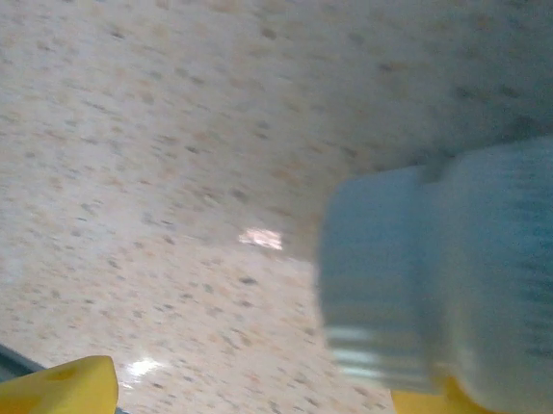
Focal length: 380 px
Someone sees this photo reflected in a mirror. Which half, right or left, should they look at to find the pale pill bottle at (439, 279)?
Left.
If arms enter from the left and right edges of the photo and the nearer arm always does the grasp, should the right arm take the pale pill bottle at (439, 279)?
Yes.
